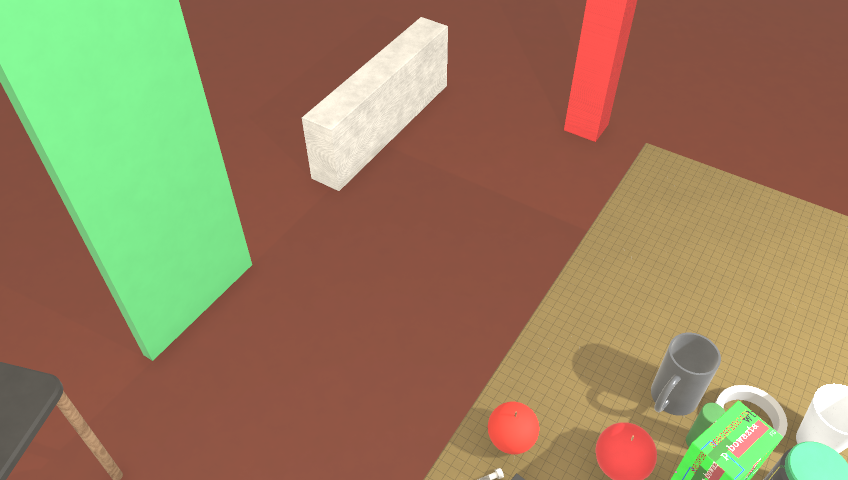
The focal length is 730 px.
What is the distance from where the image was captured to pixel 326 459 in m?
1.975

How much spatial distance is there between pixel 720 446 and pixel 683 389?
164mm

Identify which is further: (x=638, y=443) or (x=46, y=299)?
(x=46, y=299)

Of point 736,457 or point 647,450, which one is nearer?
point 736,457

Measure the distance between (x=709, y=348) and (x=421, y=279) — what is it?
1.437 meters

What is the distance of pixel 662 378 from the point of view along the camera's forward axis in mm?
1031

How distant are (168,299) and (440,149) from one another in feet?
3.911

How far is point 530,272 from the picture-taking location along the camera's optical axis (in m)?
2.412

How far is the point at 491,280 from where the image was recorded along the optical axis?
7.841ft

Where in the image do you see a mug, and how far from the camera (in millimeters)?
(681, 380), 995 millimeters

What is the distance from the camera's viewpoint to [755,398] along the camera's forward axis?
1.060 m

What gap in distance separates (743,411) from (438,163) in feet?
6.527

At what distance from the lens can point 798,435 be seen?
102.1 centimetres

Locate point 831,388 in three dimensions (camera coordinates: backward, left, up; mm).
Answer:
(-984, -551, -201)

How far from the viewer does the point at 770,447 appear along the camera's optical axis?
2.772ft

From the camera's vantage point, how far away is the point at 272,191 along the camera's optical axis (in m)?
2.675

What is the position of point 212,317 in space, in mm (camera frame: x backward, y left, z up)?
(-2295, 666, -244)

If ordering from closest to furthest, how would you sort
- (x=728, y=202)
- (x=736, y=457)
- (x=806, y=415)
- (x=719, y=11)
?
(x=736, y=457)
(x=806, y=415)
(x=728, y=202)
(x=719, y=11)
